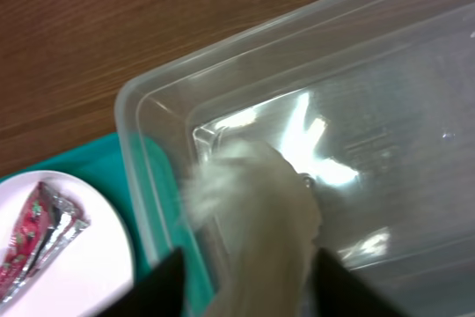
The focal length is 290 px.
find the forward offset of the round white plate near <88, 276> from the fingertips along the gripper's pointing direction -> That'd be 4.8 inches.
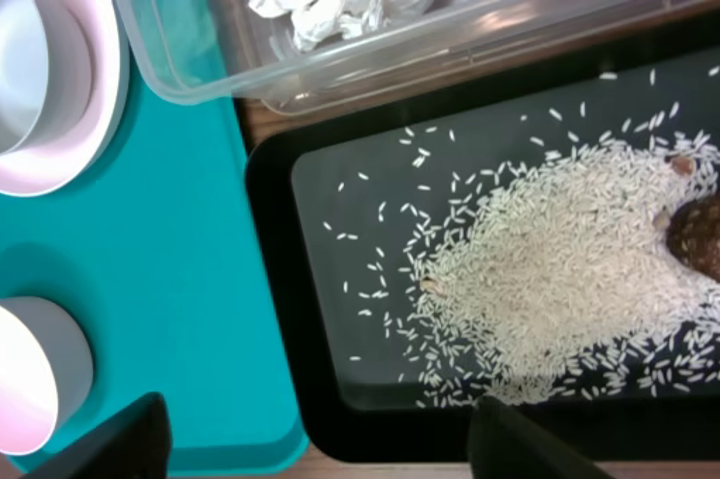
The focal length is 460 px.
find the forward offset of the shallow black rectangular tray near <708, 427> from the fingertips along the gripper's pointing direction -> That'd be 3.6 inches.
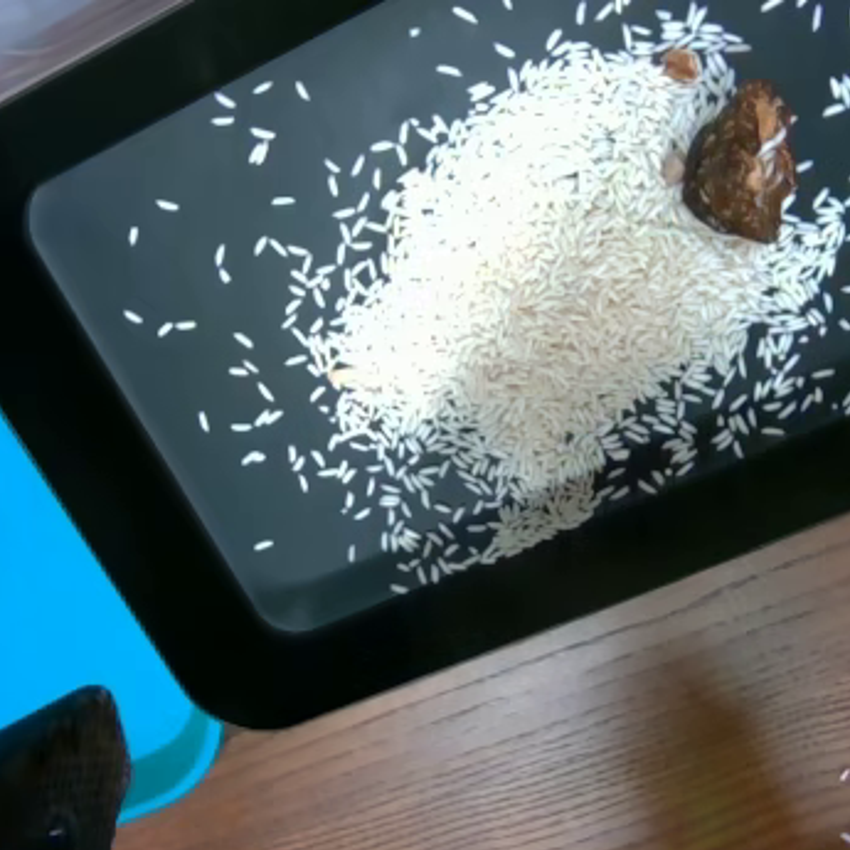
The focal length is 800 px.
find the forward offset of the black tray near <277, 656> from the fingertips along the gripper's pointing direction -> That'd be 5.7 inches.
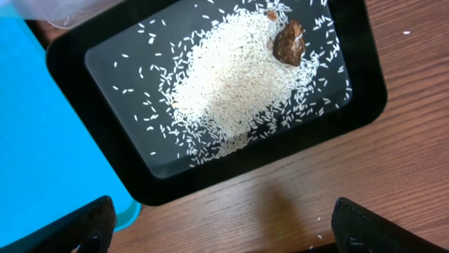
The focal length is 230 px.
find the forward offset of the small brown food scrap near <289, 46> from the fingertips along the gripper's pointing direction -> That'd be 5.5 inches.
